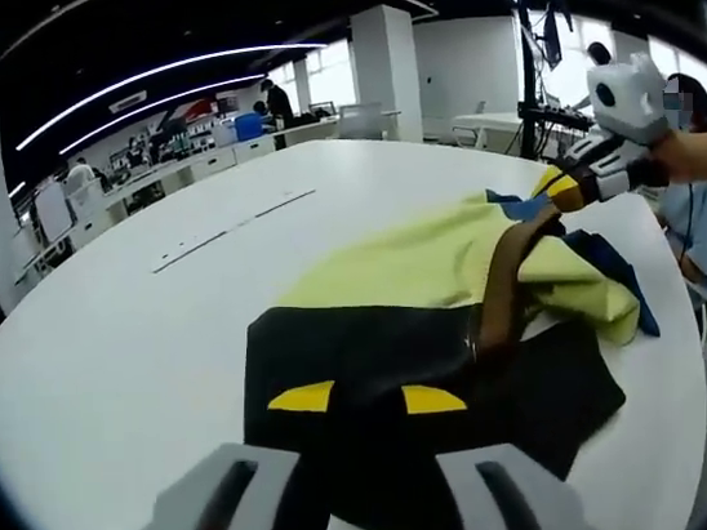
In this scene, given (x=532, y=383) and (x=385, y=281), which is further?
(x=385, y=281)

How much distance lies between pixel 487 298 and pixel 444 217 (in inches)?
3.45

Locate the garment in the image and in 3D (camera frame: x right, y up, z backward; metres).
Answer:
(454, 270), at (0.063, -0.003, -0.162)

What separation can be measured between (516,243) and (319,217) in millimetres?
250

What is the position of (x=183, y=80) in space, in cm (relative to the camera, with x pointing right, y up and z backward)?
(-395.9, 426.1, -426.8)

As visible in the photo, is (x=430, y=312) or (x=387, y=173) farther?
(x=387, y=173)

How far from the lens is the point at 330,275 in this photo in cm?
16.6

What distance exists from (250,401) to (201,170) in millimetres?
2259

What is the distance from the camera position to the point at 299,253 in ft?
0.92

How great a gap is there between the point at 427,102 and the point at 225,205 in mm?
5286

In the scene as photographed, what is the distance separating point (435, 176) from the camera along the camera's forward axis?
1.464ft

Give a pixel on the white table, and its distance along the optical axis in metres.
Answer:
(133, 341), 0.191 metres

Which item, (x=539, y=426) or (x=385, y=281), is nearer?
(x=539, y=426)

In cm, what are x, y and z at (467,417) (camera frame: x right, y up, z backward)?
(3.8, -5.1, -7.5)

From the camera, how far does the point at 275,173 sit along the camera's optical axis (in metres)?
0.61

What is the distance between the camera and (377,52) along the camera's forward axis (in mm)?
3345

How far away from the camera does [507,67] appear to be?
3090 millimetres

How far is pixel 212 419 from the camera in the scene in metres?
0.13

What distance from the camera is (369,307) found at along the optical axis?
137mm
